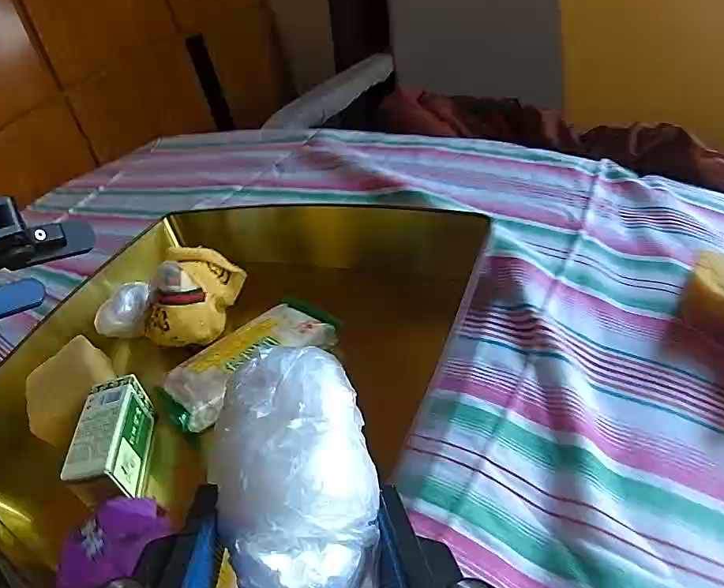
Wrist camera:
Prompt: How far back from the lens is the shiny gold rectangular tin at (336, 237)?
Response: 334 mm

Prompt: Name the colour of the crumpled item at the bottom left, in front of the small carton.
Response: It is purple.

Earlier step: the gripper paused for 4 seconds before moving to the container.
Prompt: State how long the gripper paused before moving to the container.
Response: The gripper paused for 4 seconds.

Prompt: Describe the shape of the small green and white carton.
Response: The green and white carton is a rectangular box.

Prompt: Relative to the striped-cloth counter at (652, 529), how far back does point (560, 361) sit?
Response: 73 mm

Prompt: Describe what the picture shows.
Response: A gripper holds a clear plastic-wrapped item over a shiny gold container holding several small packages, on a table covered with a striped cloth.

